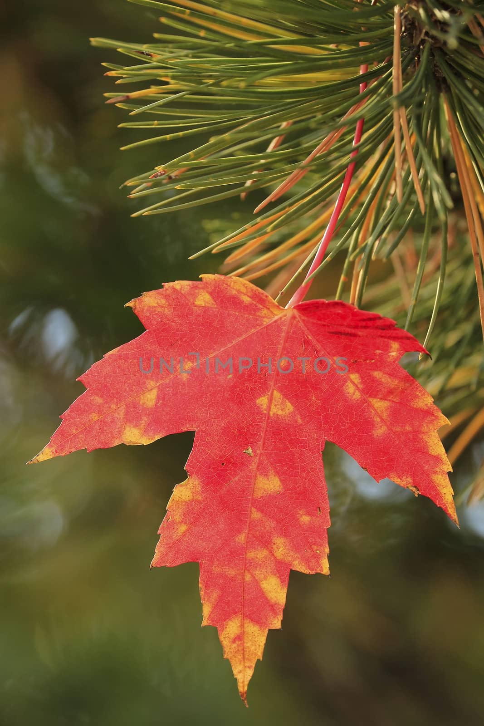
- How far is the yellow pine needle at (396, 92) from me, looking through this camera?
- The depth is 13.6 cm.
